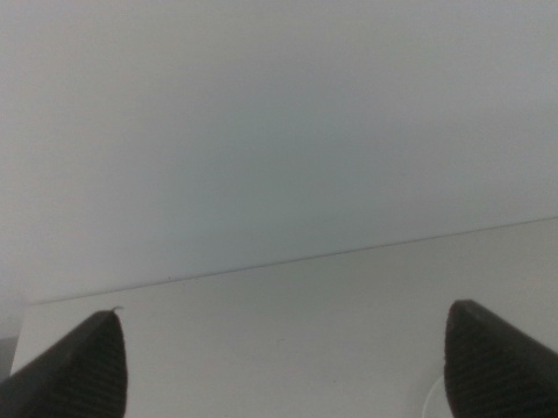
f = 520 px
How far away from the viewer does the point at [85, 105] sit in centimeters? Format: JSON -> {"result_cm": 50.1}
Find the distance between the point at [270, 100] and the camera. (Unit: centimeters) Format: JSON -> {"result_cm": 53.4}
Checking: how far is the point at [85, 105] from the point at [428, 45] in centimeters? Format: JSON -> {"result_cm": 34.1}
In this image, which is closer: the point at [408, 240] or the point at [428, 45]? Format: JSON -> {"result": "point at [428, 45]"}
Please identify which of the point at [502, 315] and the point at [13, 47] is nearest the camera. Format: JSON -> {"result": "point at [13, 47]"}
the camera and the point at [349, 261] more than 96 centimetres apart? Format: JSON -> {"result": false}
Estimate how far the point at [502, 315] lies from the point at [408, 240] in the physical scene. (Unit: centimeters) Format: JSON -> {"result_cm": 15.5}
